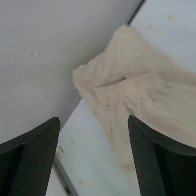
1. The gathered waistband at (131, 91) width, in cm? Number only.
4.7
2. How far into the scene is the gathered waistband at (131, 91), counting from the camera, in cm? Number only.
31.4
